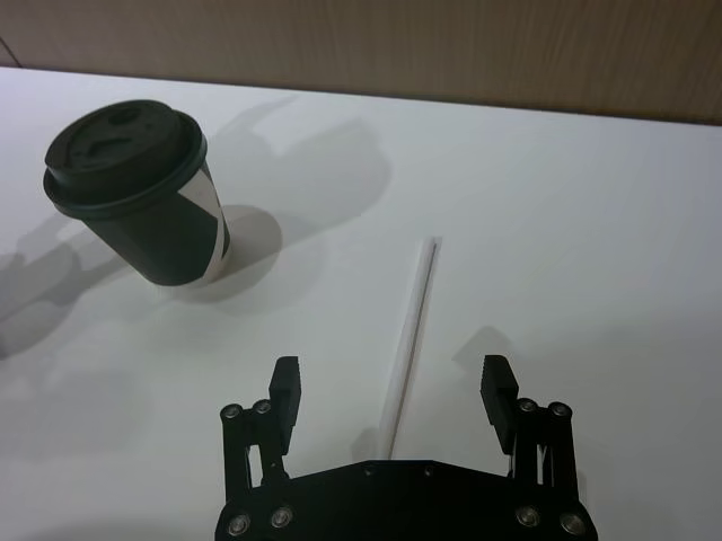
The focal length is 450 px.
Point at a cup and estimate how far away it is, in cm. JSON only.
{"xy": [129, 174], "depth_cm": 22.3}
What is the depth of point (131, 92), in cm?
49.3
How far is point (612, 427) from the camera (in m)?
0.219
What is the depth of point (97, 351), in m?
0.282
